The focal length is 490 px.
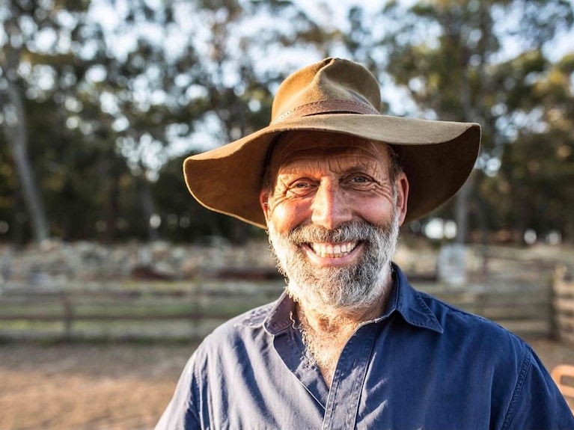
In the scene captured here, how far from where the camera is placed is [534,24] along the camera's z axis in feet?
72.7

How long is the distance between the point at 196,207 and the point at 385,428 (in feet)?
94.5

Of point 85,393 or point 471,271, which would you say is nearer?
point 85,393

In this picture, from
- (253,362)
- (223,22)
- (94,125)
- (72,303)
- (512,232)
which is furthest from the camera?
(512,232)

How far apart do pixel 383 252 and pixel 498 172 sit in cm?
3228

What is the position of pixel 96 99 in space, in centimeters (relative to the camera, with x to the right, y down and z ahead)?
(-1050, -641, 2669)

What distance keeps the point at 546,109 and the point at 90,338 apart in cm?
2659

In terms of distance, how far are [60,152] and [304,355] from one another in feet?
99.9

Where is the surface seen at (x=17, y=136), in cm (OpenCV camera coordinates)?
(-1266, -369, 2261)

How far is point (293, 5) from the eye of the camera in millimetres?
22593

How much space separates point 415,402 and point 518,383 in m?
0.27

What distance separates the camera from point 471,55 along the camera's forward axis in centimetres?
2250

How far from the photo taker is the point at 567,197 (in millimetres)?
28086

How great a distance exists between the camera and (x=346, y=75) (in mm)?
1625

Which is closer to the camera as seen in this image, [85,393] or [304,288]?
[304,288]

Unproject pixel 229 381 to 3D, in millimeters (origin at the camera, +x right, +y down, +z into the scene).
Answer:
(-175, 506, 1476)

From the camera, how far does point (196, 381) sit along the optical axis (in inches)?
61.5

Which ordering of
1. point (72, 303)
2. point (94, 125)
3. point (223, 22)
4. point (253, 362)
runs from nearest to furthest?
1. point (253, 362)
2. point (72, 303)
3. point (223, 22)
4. point (94, 125)

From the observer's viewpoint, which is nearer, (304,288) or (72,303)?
(304,288)

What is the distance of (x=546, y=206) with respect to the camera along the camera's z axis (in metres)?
33.9

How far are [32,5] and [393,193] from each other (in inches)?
984

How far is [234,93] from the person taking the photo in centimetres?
2372

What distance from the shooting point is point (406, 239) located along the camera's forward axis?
29.9m
